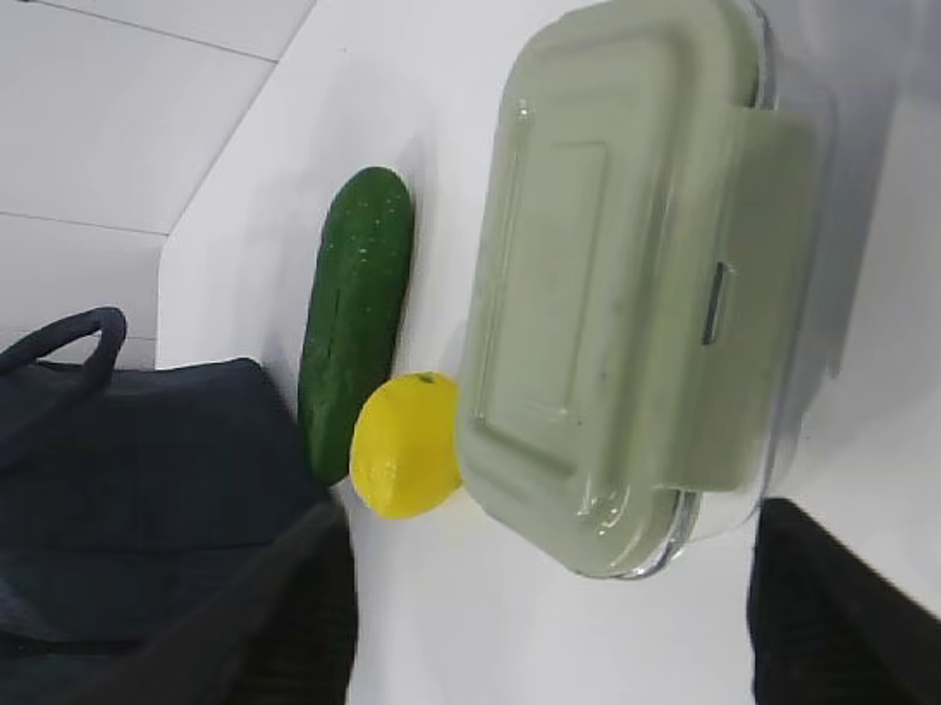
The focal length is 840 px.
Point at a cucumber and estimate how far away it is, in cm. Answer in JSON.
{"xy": [356, 300], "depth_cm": 41.6}
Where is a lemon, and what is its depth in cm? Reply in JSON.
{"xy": [403, 442], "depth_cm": 34.3}
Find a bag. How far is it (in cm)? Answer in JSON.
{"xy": [178, 576], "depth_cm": 43.1}
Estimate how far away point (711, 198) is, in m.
0.183
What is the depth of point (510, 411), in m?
0.236
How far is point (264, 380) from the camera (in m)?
0.598
